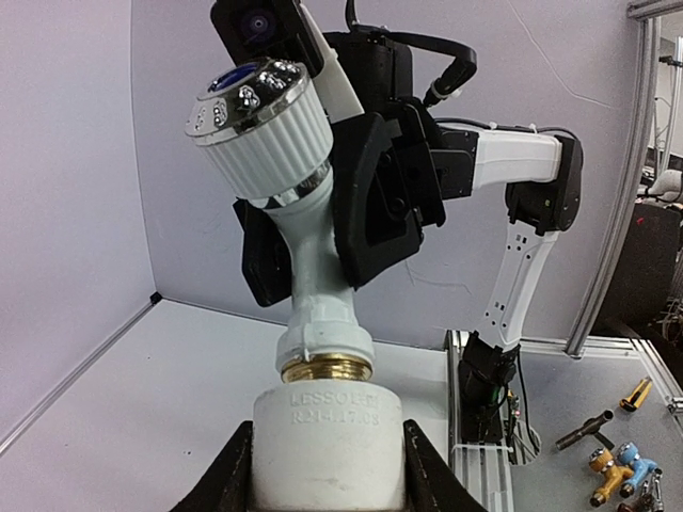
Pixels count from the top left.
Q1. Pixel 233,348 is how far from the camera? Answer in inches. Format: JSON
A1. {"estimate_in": 28.4}

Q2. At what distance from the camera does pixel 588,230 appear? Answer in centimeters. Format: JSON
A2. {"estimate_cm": 59.1}

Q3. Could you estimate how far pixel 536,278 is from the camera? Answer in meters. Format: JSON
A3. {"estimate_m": 0.451}

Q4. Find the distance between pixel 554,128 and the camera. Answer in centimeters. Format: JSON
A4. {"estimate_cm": 53.6}

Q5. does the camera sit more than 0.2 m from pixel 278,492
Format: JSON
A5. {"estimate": false}

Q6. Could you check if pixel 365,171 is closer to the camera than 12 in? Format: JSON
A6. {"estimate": true}

